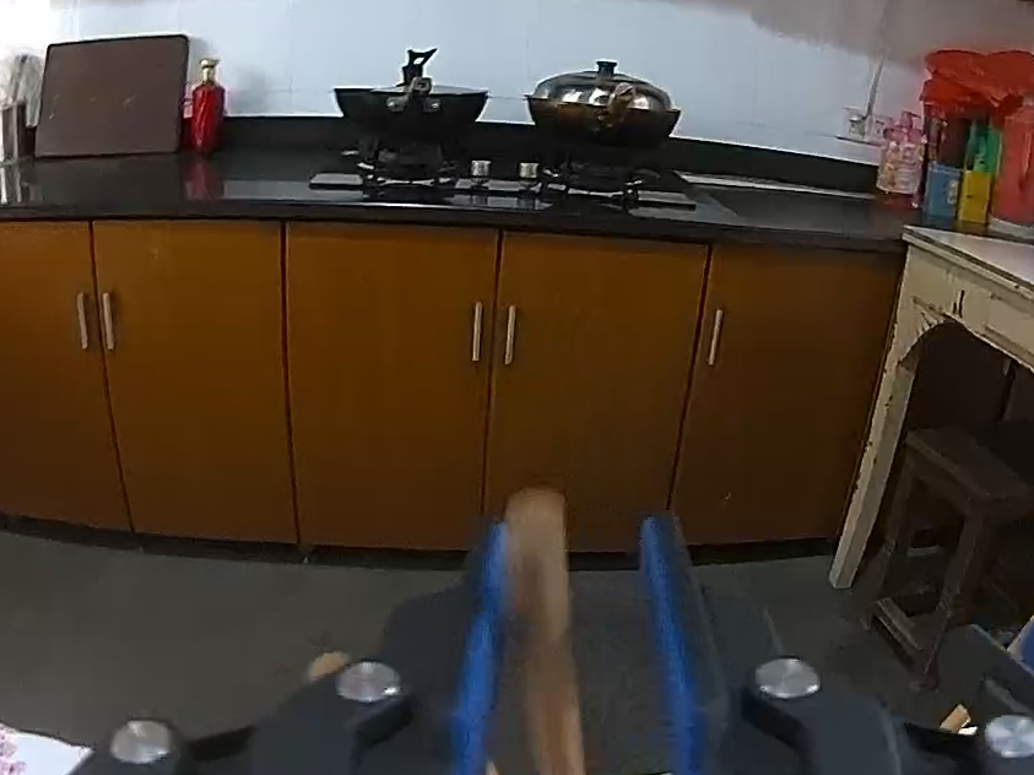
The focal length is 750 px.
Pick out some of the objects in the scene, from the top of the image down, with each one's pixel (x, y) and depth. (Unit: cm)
brown cutting board: [104, 96], 149.9 cm
red bottle: [205, 104], 154.2 cm
metal pot with lid: [604, 106], 140.6 cm
black gas stove: [406, 174], 140.2 cm

